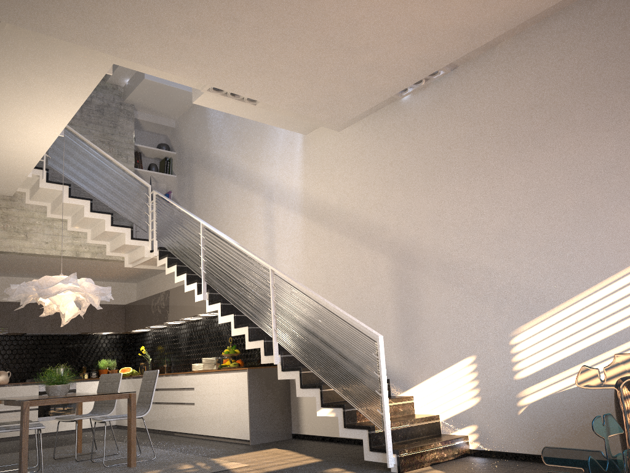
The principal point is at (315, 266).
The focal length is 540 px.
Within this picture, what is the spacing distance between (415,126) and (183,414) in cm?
502

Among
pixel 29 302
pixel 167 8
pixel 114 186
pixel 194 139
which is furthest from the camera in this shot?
pixel 194 139

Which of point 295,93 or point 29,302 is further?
point 29,302

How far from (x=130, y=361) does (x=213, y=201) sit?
3.98 m

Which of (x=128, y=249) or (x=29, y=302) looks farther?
(x=128, y=249)

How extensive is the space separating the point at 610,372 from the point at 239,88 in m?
4.37

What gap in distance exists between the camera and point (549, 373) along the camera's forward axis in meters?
4.26

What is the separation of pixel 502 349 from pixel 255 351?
12.3 ft

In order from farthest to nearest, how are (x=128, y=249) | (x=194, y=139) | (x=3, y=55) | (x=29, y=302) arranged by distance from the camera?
(x=194, y=139), (x=128, y=249), (x=29, y=302), (x=3, y=55)

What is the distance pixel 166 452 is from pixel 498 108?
16.2 ft

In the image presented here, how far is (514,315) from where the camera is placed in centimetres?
453

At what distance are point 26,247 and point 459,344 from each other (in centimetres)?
633

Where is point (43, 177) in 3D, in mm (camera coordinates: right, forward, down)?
(-3677, 7374, -1209)

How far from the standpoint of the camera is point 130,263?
875cm

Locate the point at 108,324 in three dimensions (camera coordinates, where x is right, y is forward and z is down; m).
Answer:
(-3.84, 10.15, 1.09)

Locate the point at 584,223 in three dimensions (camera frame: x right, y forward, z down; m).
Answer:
(2.04, 4.13, -0.33)

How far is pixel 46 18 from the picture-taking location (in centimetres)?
392

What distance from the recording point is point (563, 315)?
13.8 ft

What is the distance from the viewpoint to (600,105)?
13.4 feet

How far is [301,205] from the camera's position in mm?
6896

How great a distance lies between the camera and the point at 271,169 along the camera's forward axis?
7494 mm

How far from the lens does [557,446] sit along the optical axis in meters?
4.18
